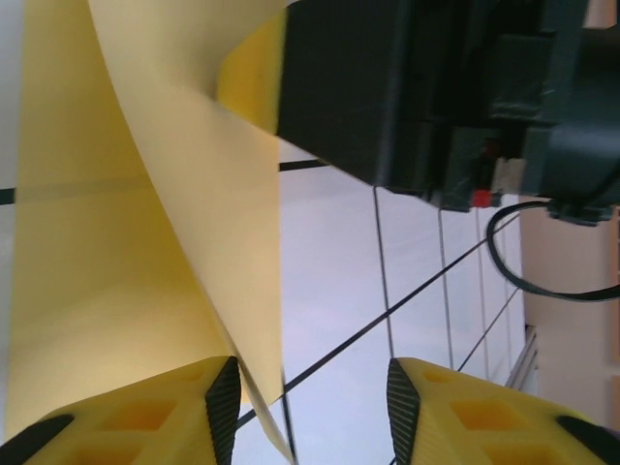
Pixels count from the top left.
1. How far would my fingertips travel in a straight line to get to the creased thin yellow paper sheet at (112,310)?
About 67 mm straight-line.
